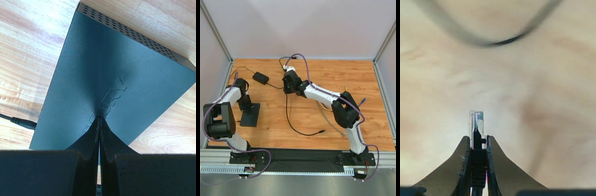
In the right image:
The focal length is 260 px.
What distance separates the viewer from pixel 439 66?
242mm

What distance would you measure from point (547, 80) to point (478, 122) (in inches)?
3.66

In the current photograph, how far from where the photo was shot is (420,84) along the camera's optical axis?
0.806 ft

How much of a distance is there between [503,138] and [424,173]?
0.088 m

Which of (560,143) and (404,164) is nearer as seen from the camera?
(560,143)

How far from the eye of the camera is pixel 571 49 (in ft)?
0.718

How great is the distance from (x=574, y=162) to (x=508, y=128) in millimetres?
63

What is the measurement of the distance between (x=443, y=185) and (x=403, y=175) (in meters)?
0.191

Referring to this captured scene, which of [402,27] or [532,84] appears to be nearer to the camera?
[532,84]

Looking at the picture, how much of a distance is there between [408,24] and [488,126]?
128 millimetres

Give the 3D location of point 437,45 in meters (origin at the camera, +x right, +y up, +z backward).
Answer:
(-0.057, 0.050, -0.243)

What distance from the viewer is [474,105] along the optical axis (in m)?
0.235

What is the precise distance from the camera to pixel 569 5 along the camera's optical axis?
220 millimetres

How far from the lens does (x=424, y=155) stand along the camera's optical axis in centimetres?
24.4

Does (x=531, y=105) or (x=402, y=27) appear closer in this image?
(x=531, y=105)

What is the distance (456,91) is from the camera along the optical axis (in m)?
0.238

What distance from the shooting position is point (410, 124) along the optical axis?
0.247 meters

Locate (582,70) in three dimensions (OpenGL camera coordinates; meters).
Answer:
(0.069, 0.022, -0.217)

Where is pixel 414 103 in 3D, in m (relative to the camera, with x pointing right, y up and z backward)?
(-0.082, -0.006, -0.247)

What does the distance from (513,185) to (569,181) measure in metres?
0.152

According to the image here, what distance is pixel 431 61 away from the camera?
0.244 m
